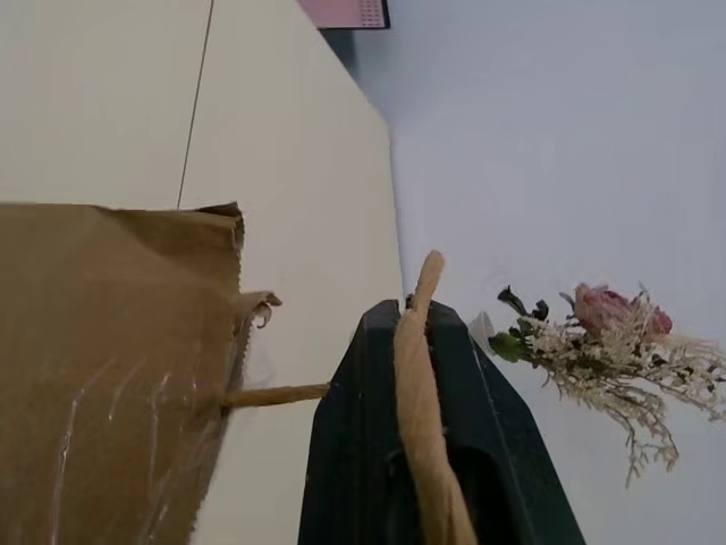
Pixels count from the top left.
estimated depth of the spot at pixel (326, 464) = 62mm
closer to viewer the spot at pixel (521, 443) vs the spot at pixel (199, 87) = the spot at pixel (521, 443)
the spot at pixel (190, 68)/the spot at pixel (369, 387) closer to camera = the spot at pixel (369, 387)
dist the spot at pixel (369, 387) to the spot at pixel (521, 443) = 23mm
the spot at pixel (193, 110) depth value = 354mm
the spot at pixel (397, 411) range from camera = 65mm
